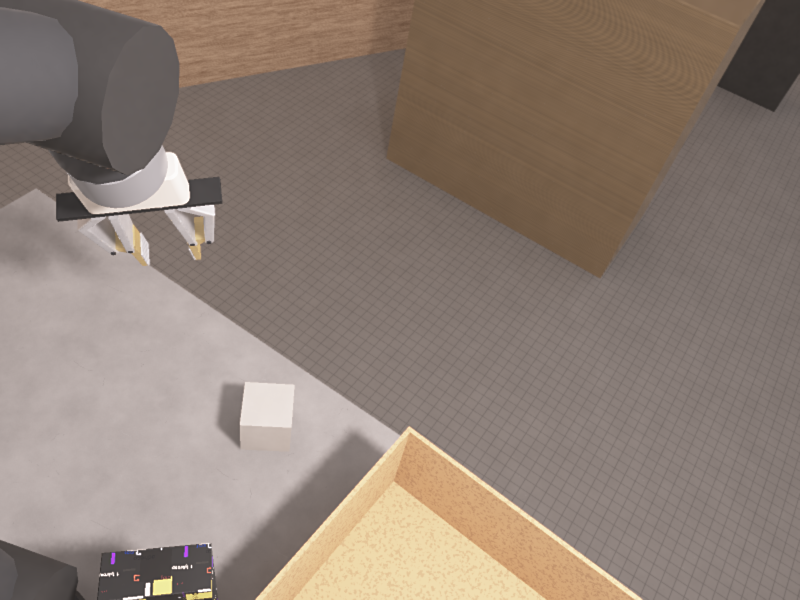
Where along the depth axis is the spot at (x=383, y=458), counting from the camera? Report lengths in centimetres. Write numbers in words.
seventy-three centimetres
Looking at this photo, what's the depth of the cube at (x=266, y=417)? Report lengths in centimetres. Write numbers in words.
eighty-one centimetres
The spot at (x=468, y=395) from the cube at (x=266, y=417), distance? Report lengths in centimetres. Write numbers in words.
one hundred twenty-seven centimetres
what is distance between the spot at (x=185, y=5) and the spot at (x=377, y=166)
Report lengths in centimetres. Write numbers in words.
eighty-six centimetres
